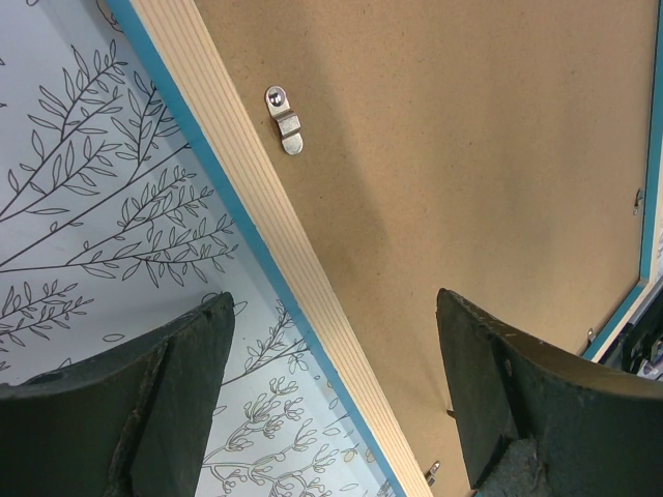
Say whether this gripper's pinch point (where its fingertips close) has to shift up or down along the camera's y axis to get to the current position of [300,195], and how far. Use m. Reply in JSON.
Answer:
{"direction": "up", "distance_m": 0.039}

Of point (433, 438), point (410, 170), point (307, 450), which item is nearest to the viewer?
point (410, 170)

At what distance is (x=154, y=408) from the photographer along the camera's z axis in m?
0.09

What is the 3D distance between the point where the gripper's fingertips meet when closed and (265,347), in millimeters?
39

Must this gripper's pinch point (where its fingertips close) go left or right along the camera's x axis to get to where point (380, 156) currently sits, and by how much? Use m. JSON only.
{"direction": "right", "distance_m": 0.019}

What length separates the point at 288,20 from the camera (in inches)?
5.06

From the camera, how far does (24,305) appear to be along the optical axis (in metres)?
0.11

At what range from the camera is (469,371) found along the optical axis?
0.11 meters

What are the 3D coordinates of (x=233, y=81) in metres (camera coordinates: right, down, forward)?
(-0.032, -0.051, 0.123)

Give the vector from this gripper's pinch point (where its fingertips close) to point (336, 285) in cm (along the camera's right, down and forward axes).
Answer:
(0.1, -0.5, 2.0)

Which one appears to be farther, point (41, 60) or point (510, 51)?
point (510, 51)

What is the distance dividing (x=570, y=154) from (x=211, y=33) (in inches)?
9.07

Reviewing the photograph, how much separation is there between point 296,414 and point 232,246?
90 millimetres

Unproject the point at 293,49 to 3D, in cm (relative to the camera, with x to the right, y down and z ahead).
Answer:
(-1.4, -6.6, 13.2)

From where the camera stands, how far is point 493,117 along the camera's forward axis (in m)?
0.20

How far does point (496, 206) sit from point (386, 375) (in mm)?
109

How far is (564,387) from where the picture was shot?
0.216 ft

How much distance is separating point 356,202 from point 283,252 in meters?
0.04

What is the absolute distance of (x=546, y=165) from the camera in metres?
0.24

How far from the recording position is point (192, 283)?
0.466 ft

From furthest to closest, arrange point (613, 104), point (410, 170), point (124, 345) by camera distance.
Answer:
point (613, 104)
point (410, 170)
point (124, 345)

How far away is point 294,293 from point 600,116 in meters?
0.25

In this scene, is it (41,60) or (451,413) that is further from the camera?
(451,413)

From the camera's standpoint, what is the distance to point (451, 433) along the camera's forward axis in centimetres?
26.0

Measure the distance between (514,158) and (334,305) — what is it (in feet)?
0.45

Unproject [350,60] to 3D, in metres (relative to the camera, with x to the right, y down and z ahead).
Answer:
(0.005, -0.068, 0.145)

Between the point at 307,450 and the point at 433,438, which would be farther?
the point at 433,438
